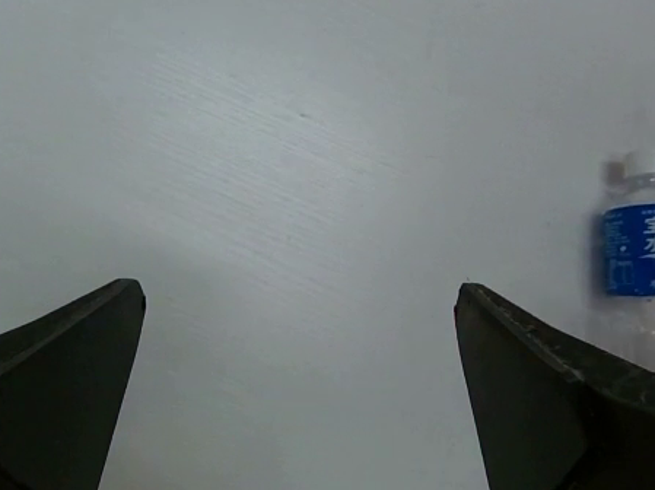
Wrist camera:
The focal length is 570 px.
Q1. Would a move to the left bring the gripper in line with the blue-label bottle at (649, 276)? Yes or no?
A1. No

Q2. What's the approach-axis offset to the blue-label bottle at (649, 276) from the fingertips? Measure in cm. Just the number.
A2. 15.6

